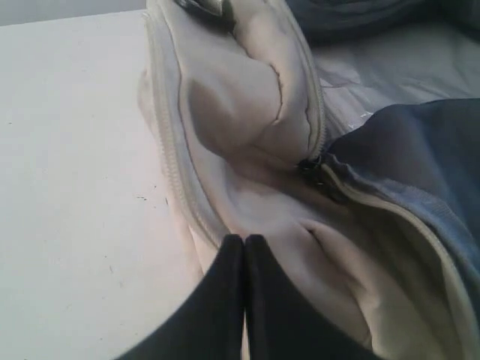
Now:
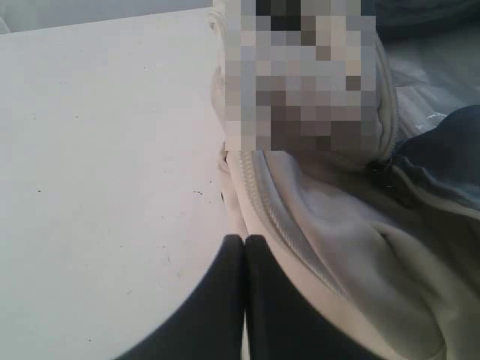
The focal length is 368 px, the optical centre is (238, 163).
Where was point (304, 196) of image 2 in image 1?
[234, 196]
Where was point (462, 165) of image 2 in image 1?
[383, 161]
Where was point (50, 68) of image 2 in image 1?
out of view
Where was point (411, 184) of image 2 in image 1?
[338, 180]
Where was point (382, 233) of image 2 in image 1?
[309, 229]
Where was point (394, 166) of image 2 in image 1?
[323, 165]
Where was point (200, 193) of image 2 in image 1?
[144, 198]
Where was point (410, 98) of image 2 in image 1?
[344, 99]
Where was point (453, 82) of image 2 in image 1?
[383, 83]
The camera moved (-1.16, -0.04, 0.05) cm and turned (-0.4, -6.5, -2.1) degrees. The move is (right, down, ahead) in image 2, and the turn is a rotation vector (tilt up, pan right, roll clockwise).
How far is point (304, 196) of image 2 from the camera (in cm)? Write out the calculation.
Match in image 1: (234, 196)
Lens distortion: small
Corrected for the turn = (234, 196) rotated by (0.4, 6.5, 2.1) degrees = (275, 194)
Disparity in x = 275 - 304 = -29 px
Pixels from centre = 275 - 238 = 37 px
Depth = (focal length * move right - pixels from centre * move ahead) / disparity = (368 * (-1.16) - 37 * 0.05) / (-29) = (-426.88 - 1.85) / (-29) = -428.73 / (-29) = 14.8 cm
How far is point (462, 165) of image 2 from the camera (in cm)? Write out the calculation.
Match in image 1: (383, 161)
Lens distortion: small
Corrected for the turn = (383, 161) rotated by (0.4, 6.5, 2.1) degrees = (434, 165)
Disparity in x = 434 - 462 = -28 px
Pixels from centre = 434 - 238 = 196 px
Depth = (focal length * move right - pixels from centre * move ahead) / disparity = (368 * (-1.16) - 196 * 0.05) / (-28) = (-426.88 - 9.8) / (-28) = -436.68 / (-28) = 15.6 cm
